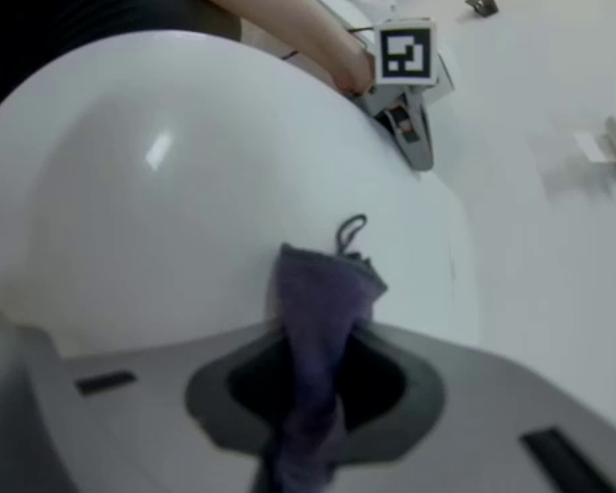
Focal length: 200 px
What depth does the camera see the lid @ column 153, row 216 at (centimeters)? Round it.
I'd say 8 cm.
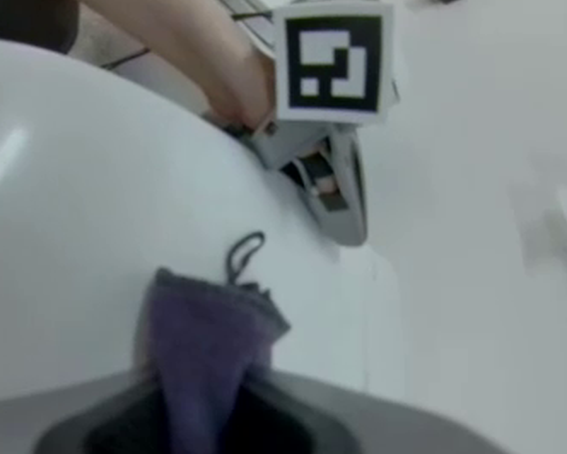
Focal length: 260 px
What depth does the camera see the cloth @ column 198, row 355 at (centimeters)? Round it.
I'd say 9 cm.
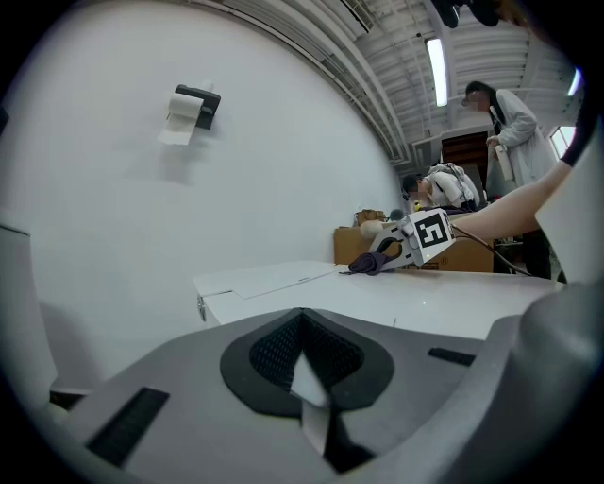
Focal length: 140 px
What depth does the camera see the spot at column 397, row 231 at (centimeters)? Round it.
I'd say 28 cm.
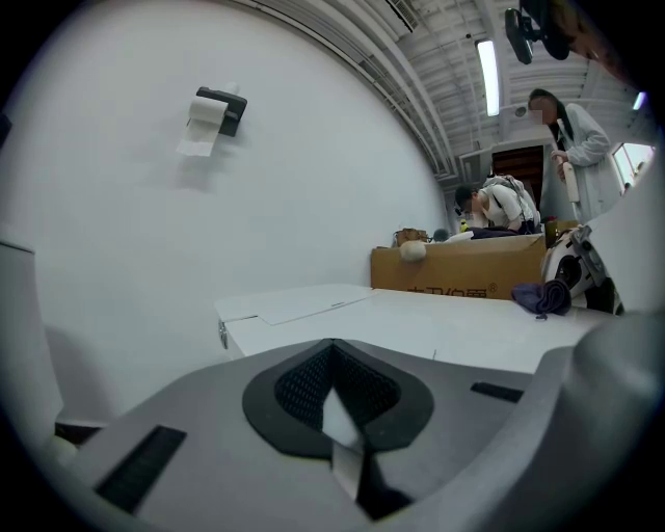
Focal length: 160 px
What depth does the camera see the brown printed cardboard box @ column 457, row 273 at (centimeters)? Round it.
I'd say 54 cm.
